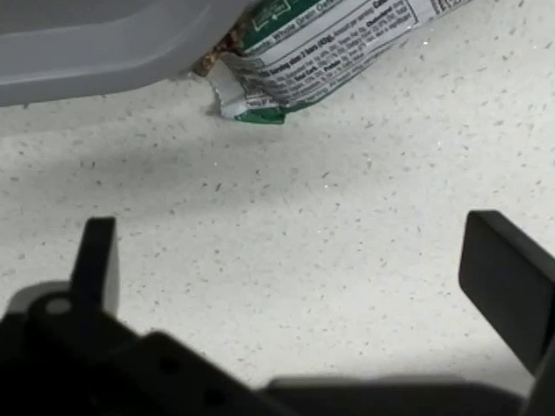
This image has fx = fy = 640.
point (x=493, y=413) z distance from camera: 10 cm
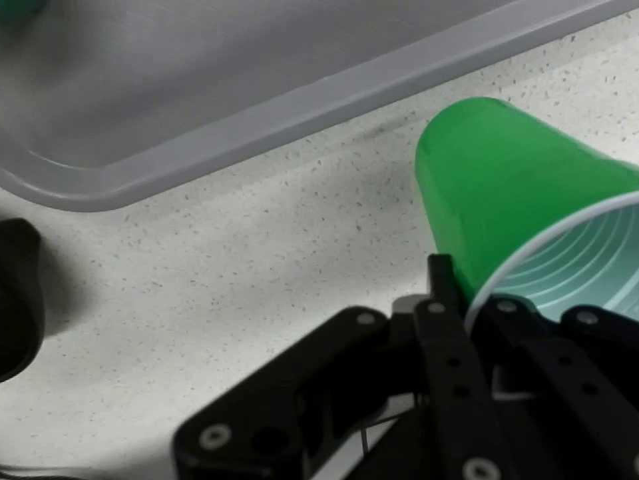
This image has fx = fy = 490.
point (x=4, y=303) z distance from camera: 33 cm
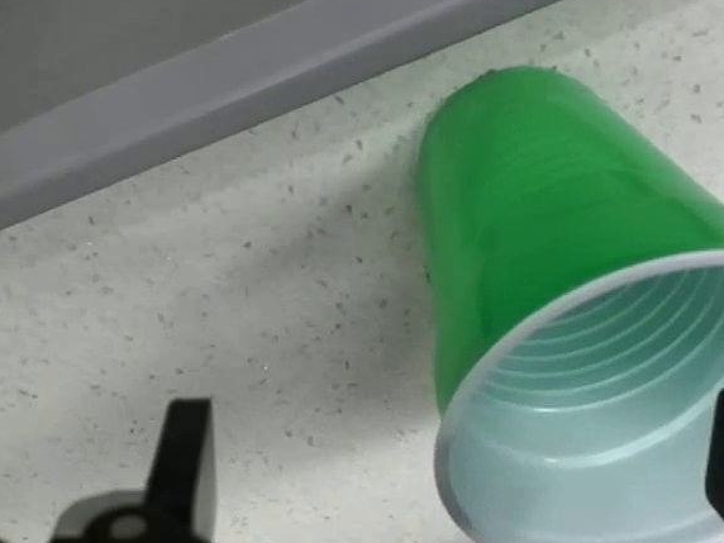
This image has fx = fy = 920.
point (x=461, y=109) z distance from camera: 27 cm
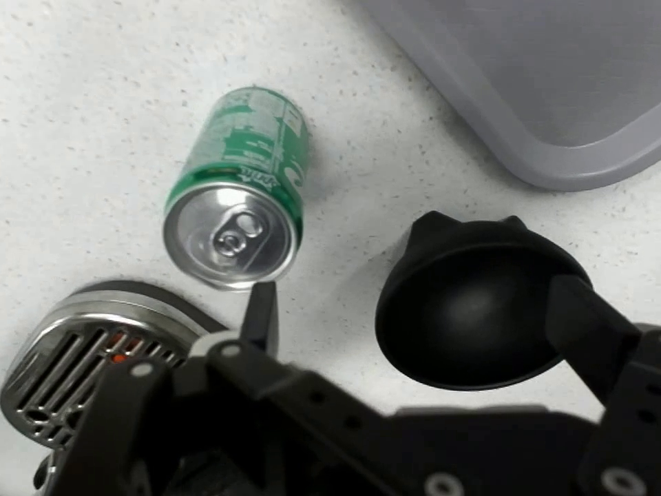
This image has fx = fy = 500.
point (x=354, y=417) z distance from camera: 8 cm
